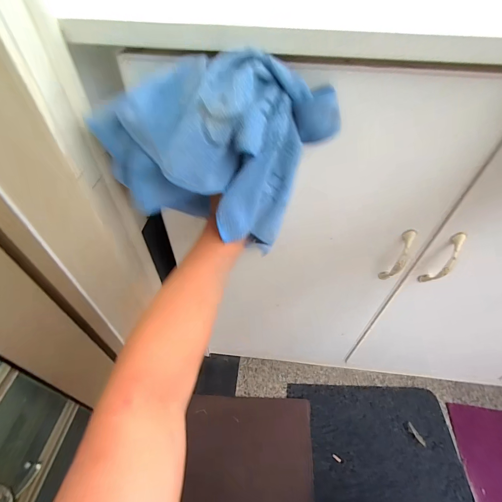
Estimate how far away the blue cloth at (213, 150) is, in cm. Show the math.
Edge pixels: (87, 121), (282, 221)
True size ≈ 22.4 cm
Apparent size = √((282 - 87)² + (221 - 121)²) = 219 px
Focal length ≈ 280 px
Depth = focal length × true size / apparent size = 280 × 22.4 / 219 = 28.6 cm
